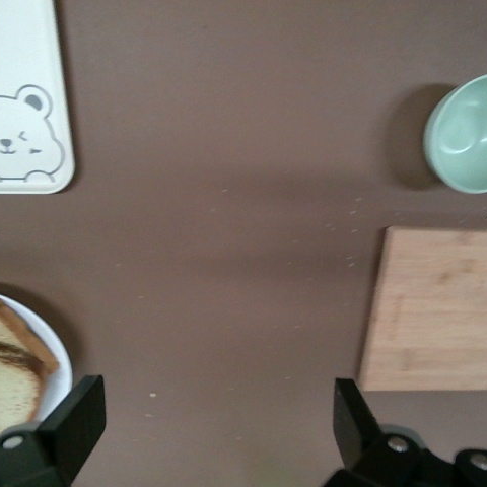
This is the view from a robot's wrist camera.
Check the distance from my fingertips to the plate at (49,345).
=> About 391 millimeters straight-line.
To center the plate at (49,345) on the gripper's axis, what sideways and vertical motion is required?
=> Go 229 millimeters left and 97 millimeters down.
